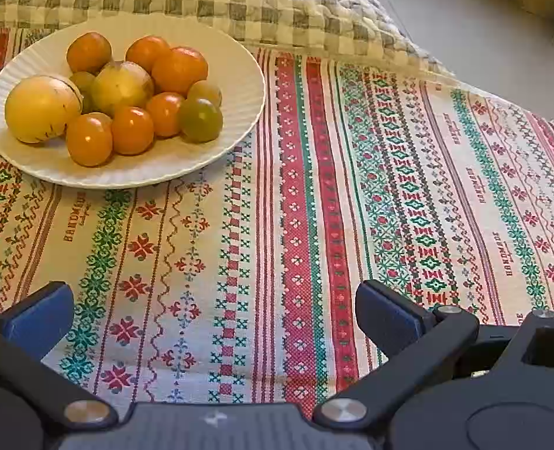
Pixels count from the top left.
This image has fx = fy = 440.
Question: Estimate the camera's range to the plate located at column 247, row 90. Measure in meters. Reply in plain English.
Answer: 0.32 m from the camera.

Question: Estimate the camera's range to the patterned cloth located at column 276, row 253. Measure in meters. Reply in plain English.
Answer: 0.29 m from the camera.

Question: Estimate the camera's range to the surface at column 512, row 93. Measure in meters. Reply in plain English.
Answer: 1.25 m from the camera.

